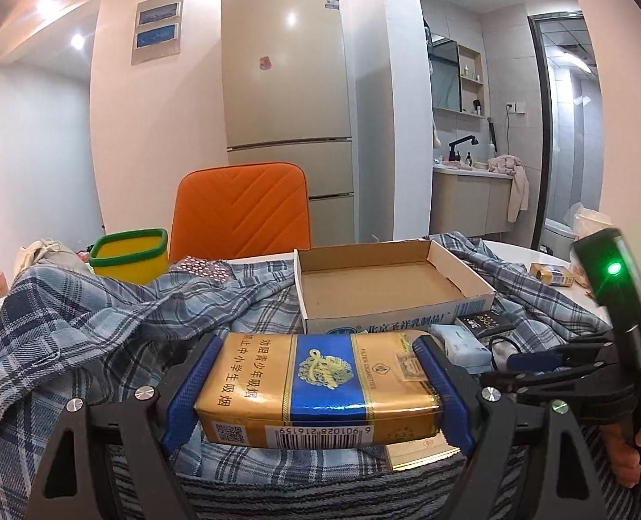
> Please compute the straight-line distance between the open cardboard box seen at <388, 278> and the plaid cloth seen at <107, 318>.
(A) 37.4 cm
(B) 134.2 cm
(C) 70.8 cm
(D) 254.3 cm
A
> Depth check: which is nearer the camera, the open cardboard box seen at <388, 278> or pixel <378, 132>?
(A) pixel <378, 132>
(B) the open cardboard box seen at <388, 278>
B
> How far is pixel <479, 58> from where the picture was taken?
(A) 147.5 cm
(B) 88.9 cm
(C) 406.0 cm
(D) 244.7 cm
A
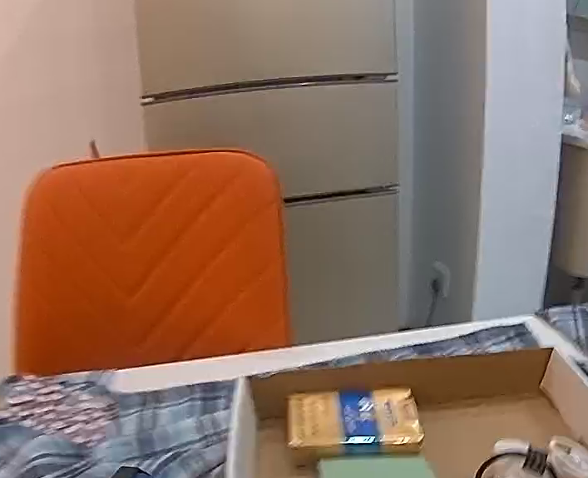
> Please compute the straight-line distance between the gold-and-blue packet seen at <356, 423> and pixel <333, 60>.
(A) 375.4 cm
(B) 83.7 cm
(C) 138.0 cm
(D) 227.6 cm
B
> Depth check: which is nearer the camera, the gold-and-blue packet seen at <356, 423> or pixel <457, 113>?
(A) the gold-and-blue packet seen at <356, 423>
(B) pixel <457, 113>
A
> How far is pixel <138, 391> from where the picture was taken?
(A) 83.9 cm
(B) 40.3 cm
B
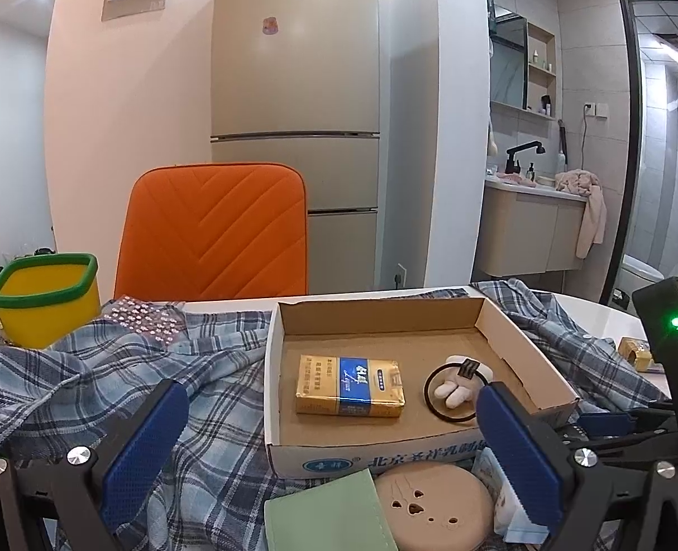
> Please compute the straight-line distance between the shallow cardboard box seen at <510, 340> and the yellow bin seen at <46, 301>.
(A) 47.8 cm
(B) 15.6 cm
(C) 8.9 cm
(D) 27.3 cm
A
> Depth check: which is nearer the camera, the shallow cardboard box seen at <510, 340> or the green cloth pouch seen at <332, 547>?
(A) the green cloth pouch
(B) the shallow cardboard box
A
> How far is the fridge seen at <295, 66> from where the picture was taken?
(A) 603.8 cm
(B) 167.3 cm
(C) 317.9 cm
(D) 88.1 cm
D
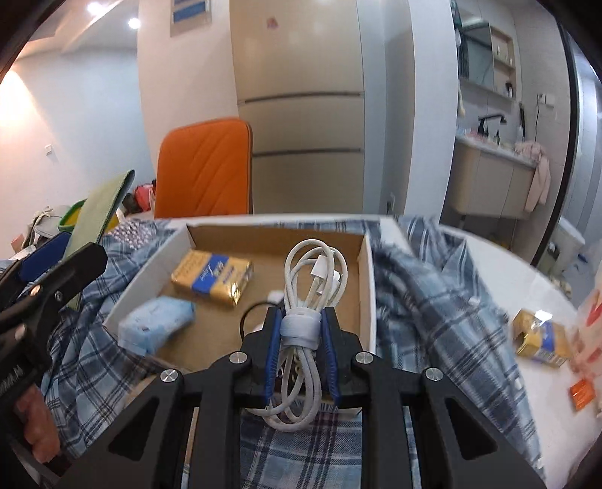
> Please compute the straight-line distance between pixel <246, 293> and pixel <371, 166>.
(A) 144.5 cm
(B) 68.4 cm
A
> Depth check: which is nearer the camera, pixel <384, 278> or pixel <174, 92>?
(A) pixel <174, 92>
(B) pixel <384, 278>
B
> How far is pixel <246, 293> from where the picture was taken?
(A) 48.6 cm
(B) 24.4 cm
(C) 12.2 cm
B
